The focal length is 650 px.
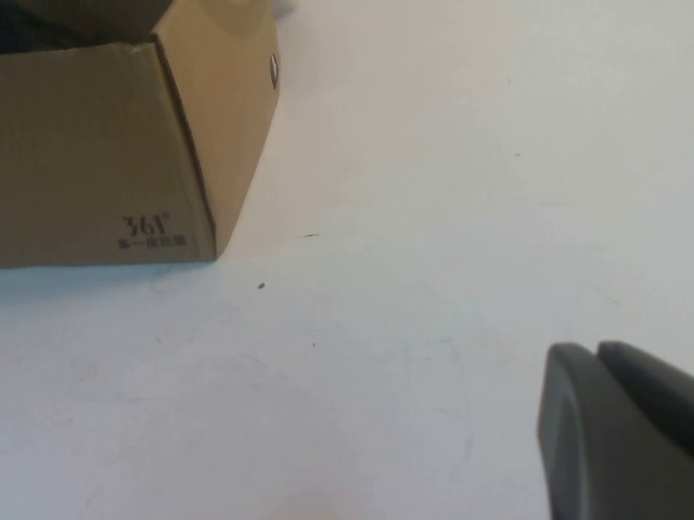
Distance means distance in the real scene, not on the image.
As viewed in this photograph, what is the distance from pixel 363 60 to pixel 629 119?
20.6cm

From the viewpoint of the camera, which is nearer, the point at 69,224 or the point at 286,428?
the point at 286,428

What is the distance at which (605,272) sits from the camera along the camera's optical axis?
1.001 feet

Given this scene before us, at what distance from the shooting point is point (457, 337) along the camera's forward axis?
0.938ft

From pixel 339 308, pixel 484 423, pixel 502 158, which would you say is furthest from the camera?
pixel 502 158

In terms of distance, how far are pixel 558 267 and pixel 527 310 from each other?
0.034 metres

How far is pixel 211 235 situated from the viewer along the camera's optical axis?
335 millimetres

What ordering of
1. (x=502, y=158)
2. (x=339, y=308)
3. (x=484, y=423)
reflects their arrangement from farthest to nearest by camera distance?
1. (x=502, y=158)
2. (x=339, y=308)
3. (x=484, y=423)

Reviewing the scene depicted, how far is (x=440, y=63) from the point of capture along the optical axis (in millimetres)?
491

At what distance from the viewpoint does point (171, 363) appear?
293mm

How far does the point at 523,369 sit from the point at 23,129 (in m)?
0.241

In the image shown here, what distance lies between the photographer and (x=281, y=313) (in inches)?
12.19

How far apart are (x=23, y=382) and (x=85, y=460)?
5.9cm

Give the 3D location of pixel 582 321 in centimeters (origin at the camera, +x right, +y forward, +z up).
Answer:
(10.6, 28.5, -2.3)

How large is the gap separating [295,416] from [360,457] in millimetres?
33

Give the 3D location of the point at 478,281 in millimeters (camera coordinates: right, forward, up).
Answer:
(67, 311, -7)

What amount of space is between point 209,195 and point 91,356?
9.4 cm

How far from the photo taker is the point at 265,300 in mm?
318

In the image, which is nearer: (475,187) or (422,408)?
(422,408)

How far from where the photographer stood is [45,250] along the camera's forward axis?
347 mm

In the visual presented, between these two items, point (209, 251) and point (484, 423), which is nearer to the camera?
point (484, 423)

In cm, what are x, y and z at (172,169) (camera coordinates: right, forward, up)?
(-7.6, 30.2, 4.5)

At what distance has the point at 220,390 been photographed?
279 millimetres
